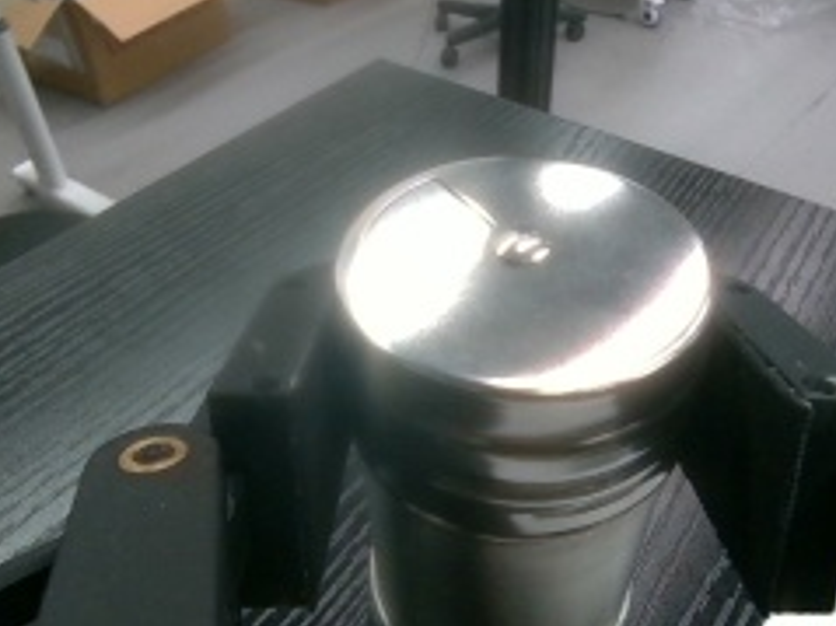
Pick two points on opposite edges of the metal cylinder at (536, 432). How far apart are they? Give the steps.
True span ≈ 3.0 cm
Opposite edges: (361, 392), (671, 463)
Span in the image = √((671 − 361)² + (463 − 392)²) = 318 px
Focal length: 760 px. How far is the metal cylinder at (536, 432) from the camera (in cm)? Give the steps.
Distance from the camera = focal length × true span / span in the image = 760 × 3.0 / 318 = 7.2 cm
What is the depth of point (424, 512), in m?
0.071
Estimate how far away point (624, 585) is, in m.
0.090
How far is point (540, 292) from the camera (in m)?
0.065
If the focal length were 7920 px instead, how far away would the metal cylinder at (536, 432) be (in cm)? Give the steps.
Distance from the camera = focal length × true span / span in the image = 7920 × 3.0 / 318 = 74.7 cm
